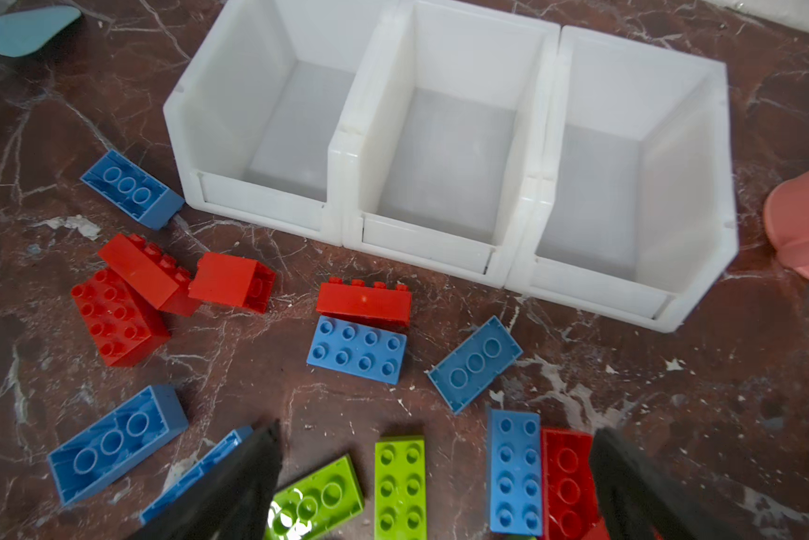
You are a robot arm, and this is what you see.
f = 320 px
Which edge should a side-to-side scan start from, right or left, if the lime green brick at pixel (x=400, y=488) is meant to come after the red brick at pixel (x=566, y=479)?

Right

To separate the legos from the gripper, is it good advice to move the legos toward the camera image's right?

No

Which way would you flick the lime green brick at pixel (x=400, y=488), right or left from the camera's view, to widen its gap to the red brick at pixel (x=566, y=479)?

Left

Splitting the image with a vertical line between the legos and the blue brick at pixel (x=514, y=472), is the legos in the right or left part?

Left

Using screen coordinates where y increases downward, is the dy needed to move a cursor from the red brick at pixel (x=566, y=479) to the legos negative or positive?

Negative

